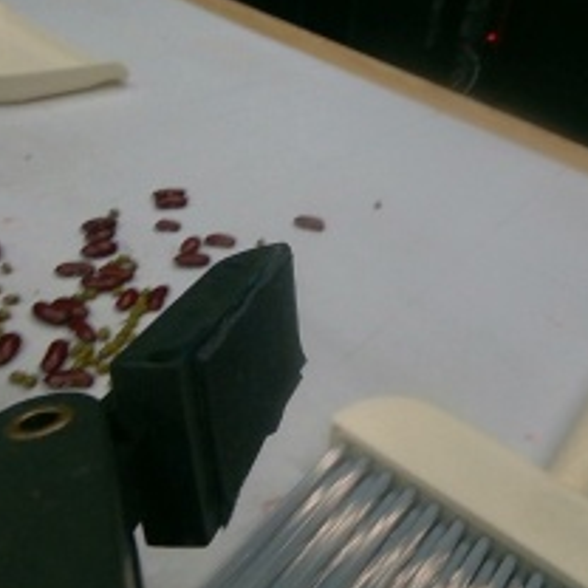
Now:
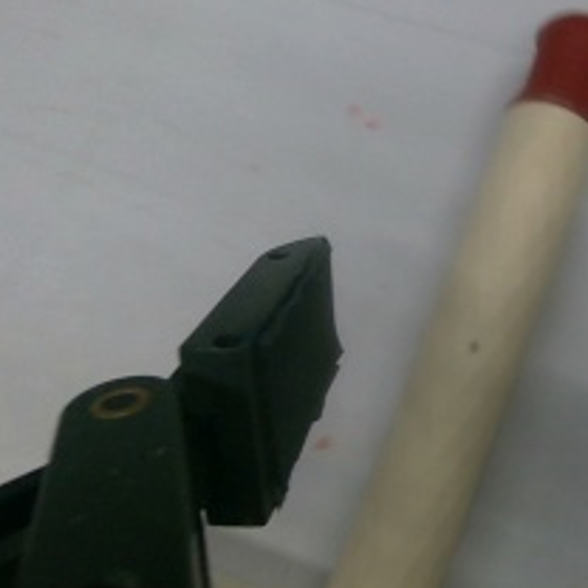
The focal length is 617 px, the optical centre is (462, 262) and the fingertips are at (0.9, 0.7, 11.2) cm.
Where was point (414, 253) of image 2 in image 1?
[576, 375]
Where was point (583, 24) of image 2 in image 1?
out of view
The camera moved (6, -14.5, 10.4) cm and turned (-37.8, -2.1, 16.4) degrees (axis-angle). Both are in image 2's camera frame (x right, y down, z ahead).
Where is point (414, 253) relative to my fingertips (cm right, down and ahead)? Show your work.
Same point in image 1: (576, 375)
Lens distortion: small
With the camera's turn undone = (576, 375) rotated by (37.8, 2.1, -16.4) degrees = (582, -102)
Shift in y = -102 - 253 = -355 px
Pixels from centre = -102 - 262 = -364 px
Depth = (focal length × move down - pixels from centre × move ahead) / shift = (617 × (-14.5) - (-364) × 10.4) / (-355) = (-8946.5 - (-3785.6)) / (-355) = -5160.9 / (-355) = 14.5 cm
Right of the camera = (x - centre x) × depth / focal length = (414 - 462) × 14.5 / 617 = -1.1 cm
Down from the camera = (y - centre y) × depth / focal length = (253 - 262) × 14.5 / 617 = -0.2 cm
From the fingertips = (right, down, depth) - fingertips = (-1.1, -0.2, 14.5) - (0.9, 0.7, 11.2) = (-2.0, -0.9, 3.3) cm
Between the fingers? no
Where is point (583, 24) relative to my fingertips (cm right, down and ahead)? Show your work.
Same point in image 1: out of view, so can't triangulate
Depth ≈ 15.1 cm
Right of the camera = (x - centre x) × depth / focal length = (583 - 462) × 15.1 / 617 = 3.0 cm
Down from the camera = (y - centre y) × depth / focal length = (24 - 262) × 15.1 / 617 = -5.8 cm
From the fingertips = (right, down, depth) - fingertips = (3.0, -5.8, 15.1) - (0.9, 0.7, 11.2) = (2.1, -6.5, 3.9) cm
Between the fingers? no
